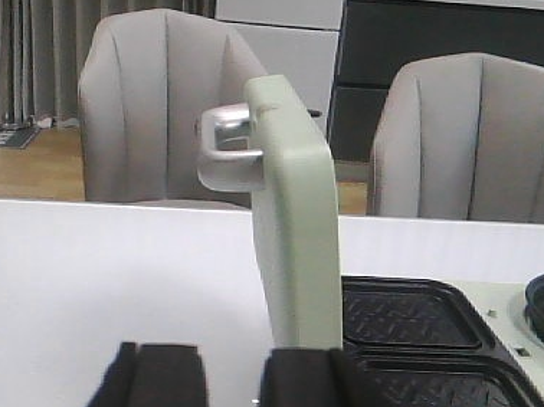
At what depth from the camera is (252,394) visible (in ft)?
1.82

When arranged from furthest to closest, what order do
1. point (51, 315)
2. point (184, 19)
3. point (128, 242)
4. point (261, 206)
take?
point (184, 19)
point (128, 242)
point (51, 315)
point (261, 206)

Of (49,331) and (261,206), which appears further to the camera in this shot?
(49,331)

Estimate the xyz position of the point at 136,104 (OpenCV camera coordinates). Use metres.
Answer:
(-0.327, -0.239, 1.693)

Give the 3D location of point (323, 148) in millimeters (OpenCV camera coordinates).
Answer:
(24, -26, 339)

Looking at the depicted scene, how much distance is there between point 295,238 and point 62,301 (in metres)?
0.40

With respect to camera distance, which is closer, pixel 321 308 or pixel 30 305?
pixel 321 308

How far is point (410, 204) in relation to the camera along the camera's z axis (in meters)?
1.40

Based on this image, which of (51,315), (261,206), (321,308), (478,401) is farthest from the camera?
(51,315)

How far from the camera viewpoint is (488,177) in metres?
1.46

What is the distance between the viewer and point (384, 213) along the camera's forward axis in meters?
1.35

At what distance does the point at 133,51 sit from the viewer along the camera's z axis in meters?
1.68

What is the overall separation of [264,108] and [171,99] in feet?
4.41

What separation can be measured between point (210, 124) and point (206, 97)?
4.259 feet

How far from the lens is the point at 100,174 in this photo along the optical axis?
1.63m

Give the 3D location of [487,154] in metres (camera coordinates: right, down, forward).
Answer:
(0.432, -0.098, 1.453)

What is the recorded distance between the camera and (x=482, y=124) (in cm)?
145.5

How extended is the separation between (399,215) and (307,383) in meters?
1.30

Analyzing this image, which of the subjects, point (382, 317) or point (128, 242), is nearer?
point (382, 317)

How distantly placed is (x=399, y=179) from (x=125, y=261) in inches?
28.96

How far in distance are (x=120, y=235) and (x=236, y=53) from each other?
1.00 metres

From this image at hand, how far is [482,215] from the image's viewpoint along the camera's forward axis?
1.46 metres

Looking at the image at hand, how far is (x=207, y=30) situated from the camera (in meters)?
1.75
